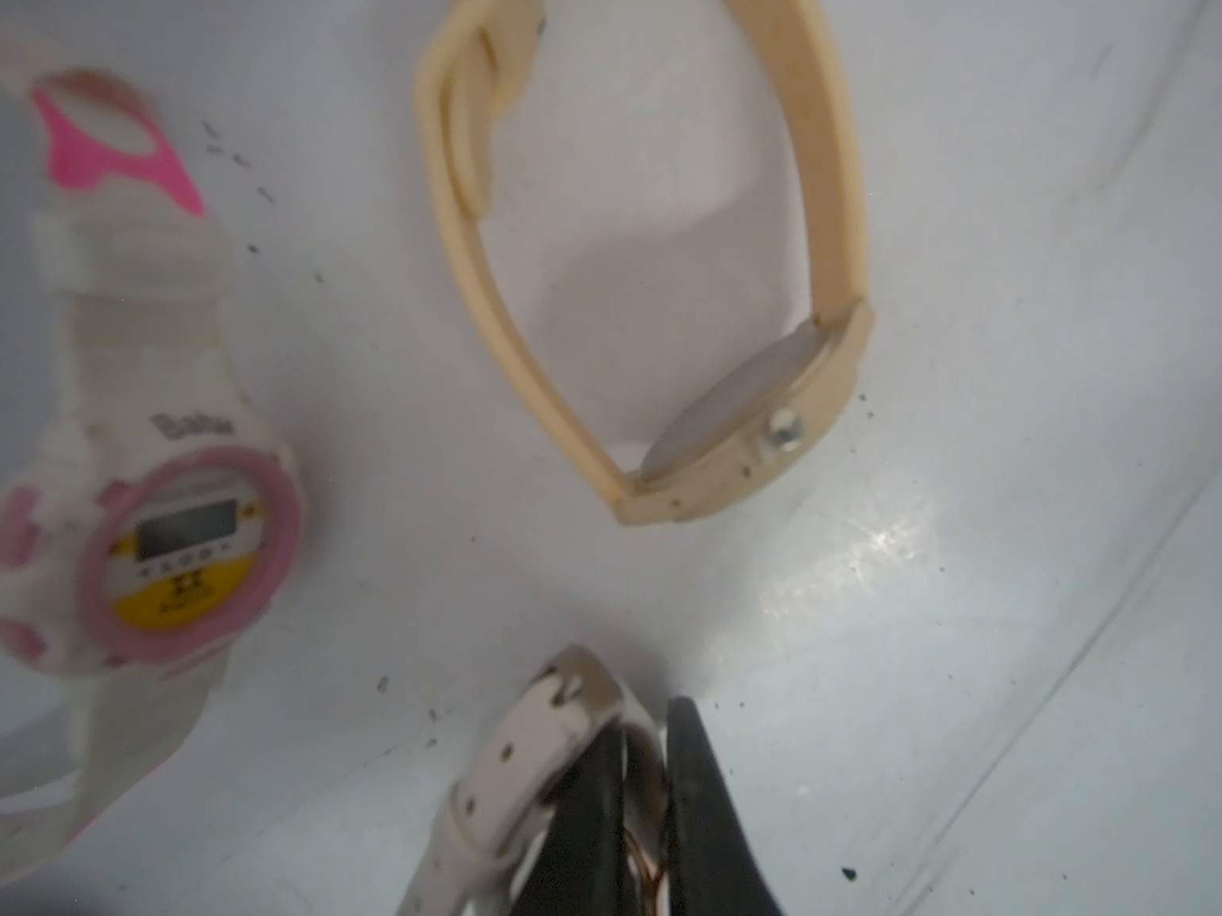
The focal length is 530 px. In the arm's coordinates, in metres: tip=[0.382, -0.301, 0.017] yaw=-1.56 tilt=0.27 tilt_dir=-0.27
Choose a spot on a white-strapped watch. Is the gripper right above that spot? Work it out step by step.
White-strapped watch: at (143, 536)
Spot straight below the gripper: (662, 718)
Error right in the image ≈ -0.065 m
Error up in the image ≈ 0.045 m
Image right, in the arm's axes = (cos(yaw), sin(yaw)) = (cos(-1.56), sin(-1.56)) = (0.011, -1.000)
Image up, in the arm's axes = (-sin(yaw), cos(yaw)) = (1.000, 0.011)
Move = error right × image right + error up × image up = -0.065 × (0.011, -1.000) + 0.045 × (1.000, 0.011) = (0.044, 0.065) m
New position = tip + move = (0.382, -0.301) + (0.044, 0.065) = (0.426, -0.236) m
Length of the move = √(0.044² + 0.065²) = 0.078 m
Lined up (within 0.02 m)? 0.078 ≥ 0.02, so no
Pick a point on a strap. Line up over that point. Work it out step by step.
Strap: at (137, 710)
Spot straight below the gripper: (662, 718)
Error right in the image ≈ -0.072 m
Error up in the image ≈ 0.021 m
Image right, in the arm's axes = (cos(yaw), sin(yaw)) = (cos(-1.56), sin(-1.56)) = (0.011, -1.000)
Image up, in the arm's axes = (-sin(yaw), cos(yaw)) = (1.000, 0.011)
Move = error right × image right + error up × image up = -0.072 × (0.011, -1.000) + 0.021 × (1.000, 0.011) = (0.020, 0.072) m
New position = tip + move = (0.382, -0.301) + (0.020, 0.072) = (0.402, -0.229) m
Length of the move = √(0.020² + 0.072²) = 0.075 m
Lined up to begin with (within 0.02 m)? 0.075 ≥ 0.02, so no
